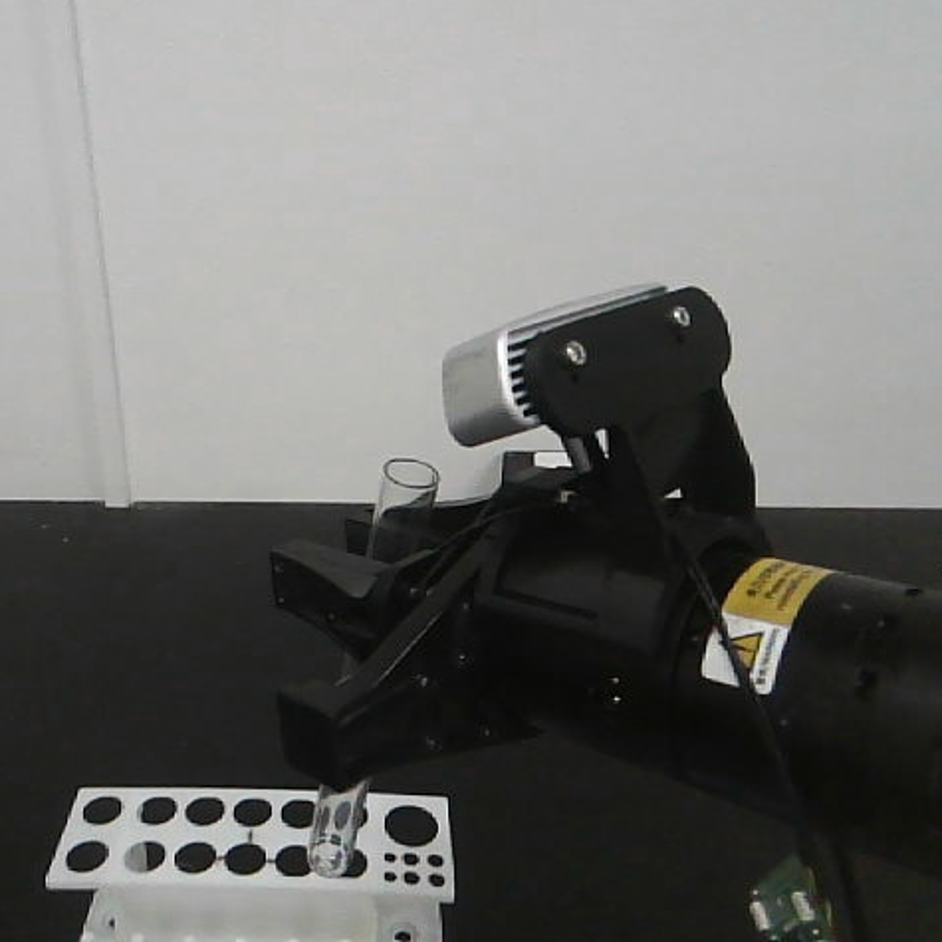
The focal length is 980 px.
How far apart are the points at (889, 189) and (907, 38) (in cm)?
13.3
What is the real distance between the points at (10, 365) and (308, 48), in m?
0.438
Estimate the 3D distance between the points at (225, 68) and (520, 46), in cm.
26.9
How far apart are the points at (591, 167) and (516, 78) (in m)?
0.110
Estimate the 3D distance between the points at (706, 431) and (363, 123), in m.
0.738
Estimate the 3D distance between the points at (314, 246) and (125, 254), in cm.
18.6
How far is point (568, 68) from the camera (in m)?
0.889
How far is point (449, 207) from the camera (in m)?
0.939
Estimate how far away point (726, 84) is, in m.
0.897
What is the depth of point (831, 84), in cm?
89.2
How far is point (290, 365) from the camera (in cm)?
101.3
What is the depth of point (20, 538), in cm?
104.3
